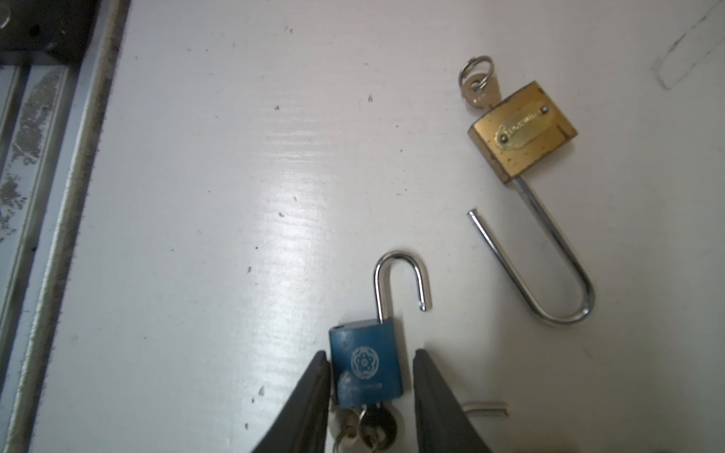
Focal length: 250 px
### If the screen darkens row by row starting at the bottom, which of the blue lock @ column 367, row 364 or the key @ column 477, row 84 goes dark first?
the blue lock

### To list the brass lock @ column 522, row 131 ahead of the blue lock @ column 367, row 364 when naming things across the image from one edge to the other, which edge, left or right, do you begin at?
right

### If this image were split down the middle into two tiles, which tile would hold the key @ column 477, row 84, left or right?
right

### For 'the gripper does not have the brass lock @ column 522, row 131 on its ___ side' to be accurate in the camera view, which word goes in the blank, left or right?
left

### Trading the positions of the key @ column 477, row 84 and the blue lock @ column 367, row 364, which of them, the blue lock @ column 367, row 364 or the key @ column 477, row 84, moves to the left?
the key

